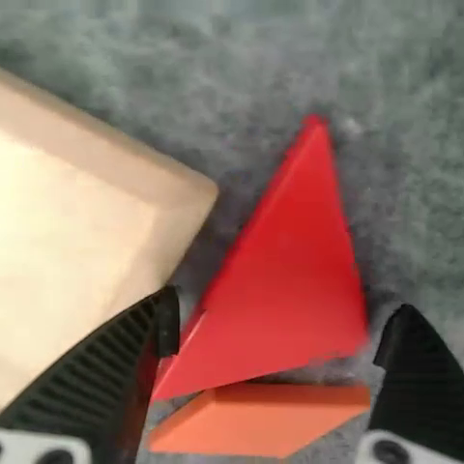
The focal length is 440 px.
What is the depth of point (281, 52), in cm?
9.6
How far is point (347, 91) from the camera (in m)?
0.100
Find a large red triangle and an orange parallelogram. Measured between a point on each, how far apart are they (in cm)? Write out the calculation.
Large red triangle: at (292, 272), depth ≈ 11.4 cm
Orange parallelogram: at (263, 425), depth ≈ 14.1 cm
Offset in the image plane ≈ 5.2 cm
Depth offset = 14.1 − 11.4 = 2.7 cm
Distance = √(offset in the image plane² + depth offset²) = √(5.2² + 2.7²) = 5.9 cm
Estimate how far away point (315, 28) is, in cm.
9.4
